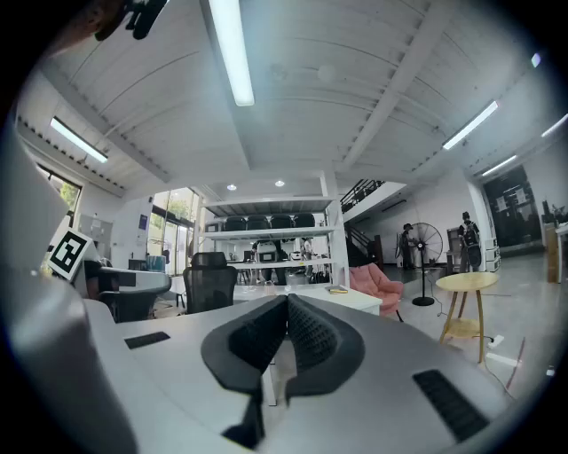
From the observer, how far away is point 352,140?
2.05 meters

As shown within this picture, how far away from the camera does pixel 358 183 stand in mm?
5810

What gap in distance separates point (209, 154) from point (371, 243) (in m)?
6.24

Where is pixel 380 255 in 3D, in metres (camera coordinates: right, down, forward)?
(3.587, 1.052, 4.503)

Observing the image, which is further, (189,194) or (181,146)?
(189,194)

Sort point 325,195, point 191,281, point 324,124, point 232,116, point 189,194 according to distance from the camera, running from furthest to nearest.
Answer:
1. point 189,194
2. point 325,195
3. point 324,124
4. point 232,116
5. point 191,281

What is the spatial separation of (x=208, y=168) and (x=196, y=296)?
254.9cm

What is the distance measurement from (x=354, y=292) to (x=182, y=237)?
23.502 ft

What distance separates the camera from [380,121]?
1.39 metres

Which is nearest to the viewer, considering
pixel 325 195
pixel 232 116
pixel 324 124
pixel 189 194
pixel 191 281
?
pixel 191 281

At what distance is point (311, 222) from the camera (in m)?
1.93

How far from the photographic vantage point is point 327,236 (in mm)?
2373

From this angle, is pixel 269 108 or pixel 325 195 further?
pixel 325 195

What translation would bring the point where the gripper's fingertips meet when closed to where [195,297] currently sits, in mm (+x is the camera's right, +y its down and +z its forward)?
(-891, 631, 989)

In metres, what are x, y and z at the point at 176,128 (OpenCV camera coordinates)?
(-1.711, -1.557, 1.436)

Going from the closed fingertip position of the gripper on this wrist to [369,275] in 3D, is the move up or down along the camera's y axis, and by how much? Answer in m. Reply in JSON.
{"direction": "down", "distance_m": 0.776}

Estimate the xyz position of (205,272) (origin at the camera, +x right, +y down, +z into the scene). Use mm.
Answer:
(-827, 452, 1217)

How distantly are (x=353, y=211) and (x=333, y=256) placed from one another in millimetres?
4623

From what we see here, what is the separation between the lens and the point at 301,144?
2.19m

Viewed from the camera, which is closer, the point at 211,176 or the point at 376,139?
the point at 376,139

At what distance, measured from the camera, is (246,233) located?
1.73 m

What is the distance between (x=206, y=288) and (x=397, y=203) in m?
6.12

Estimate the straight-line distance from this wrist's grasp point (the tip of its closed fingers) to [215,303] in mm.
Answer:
1416

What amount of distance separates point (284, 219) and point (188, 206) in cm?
634.3

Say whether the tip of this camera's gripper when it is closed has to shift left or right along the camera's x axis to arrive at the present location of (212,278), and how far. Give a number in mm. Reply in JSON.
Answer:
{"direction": "left", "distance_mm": 741}

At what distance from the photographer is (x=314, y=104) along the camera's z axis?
4.656ft

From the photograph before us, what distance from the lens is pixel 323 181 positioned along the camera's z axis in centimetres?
257.4
